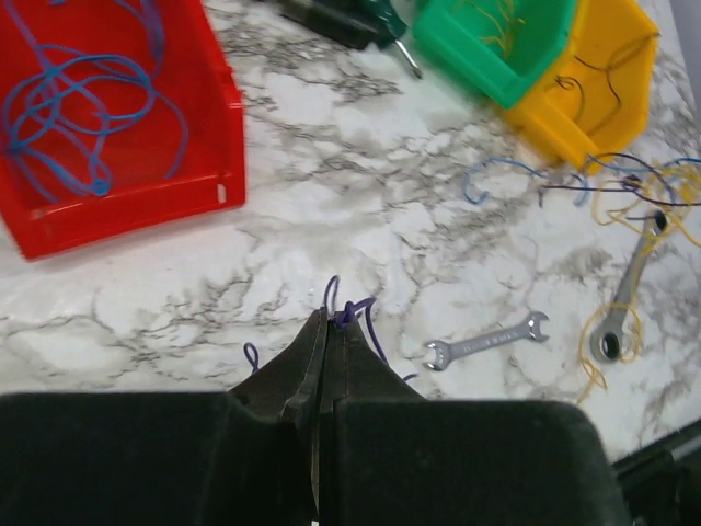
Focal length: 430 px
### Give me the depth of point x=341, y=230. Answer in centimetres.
approx. 33.0 cm

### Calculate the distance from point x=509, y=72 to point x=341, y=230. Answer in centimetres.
approx. 21.7 cm

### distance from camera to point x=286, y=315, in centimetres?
approx. 29.9 cm

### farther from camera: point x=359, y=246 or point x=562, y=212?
point x=562, y=212

